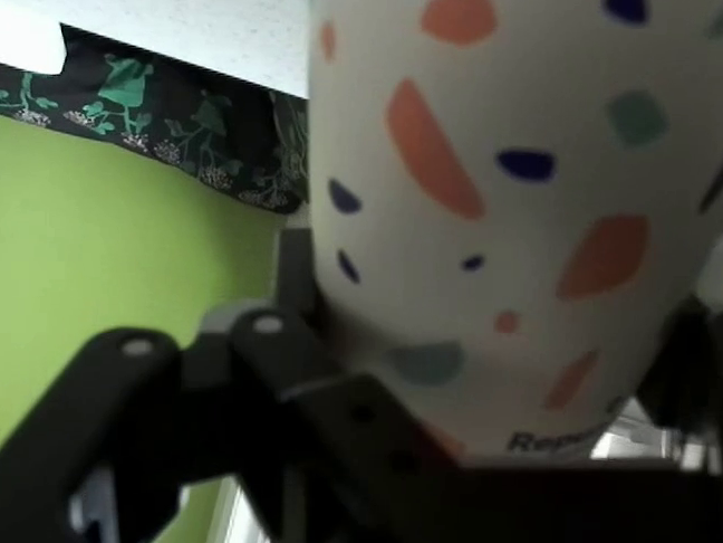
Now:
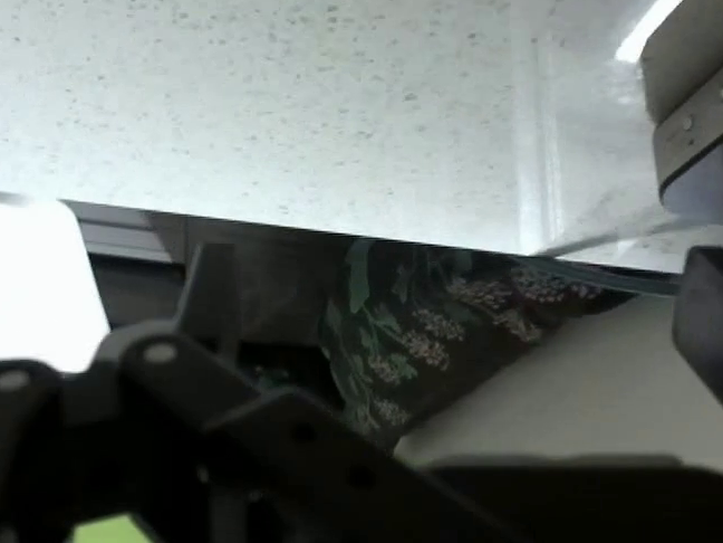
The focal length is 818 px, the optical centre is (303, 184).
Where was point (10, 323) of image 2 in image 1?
out of view
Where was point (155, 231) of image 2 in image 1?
out of view
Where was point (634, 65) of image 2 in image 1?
hidden
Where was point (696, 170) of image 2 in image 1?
hidden
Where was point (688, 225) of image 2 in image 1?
hidden
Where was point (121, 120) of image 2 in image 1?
out of view
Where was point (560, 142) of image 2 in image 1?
hidden
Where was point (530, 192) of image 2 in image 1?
hidden
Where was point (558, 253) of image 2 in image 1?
hidden
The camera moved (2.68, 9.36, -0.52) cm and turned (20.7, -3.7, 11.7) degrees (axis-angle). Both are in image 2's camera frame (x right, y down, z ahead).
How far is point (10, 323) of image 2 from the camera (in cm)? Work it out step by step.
In image 1: out of view, so can't triangulate
Depth by eye ≈ 141.7 cm
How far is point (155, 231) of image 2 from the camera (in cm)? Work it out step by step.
In image 1: out of view, so can't triangulate
Depth by eye ≈ 181.8 cm
